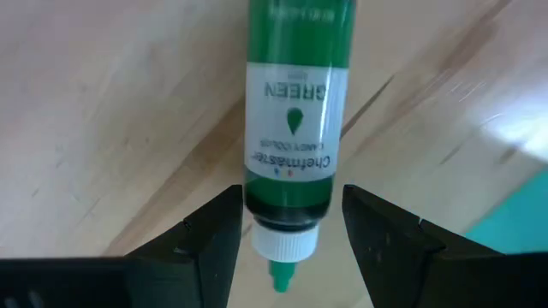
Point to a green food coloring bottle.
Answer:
(291,111)

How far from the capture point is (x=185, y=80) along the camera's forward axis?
0.106m

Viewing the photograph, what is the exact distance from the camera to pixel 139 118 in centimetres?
10.7

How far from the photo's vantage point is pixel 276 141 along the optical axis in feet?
0.290

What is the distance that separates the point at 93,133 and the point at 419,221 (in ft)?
0.381

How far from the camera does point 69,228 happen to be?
0.378ft

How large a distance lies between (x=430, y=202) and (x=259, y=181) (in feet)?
0.348

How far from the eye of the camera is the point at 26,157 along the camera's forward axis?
0.104 m

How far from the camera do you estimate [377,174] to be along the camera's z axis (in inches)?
5.39

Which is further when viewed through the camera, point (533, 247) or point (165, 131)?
point (533, 247)

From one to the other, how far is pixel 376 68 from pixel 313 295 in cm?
12.3

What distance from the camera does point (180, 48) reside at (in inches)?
4.02

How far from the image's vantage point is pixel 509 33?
0.413 ft

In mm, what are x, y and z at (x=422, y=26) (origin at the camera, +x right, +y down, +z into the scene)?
(63, -54, 117)

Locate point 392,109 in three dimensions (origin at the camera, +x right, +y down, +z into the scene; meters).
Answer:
(0.054, -0.020, 0.127)

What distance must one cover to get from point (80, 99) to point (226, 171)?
0.061 meters

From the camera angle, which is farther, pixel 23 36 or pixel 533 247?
pixel 533 247

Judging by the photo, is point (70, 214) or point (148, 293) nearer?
point (148, 293)
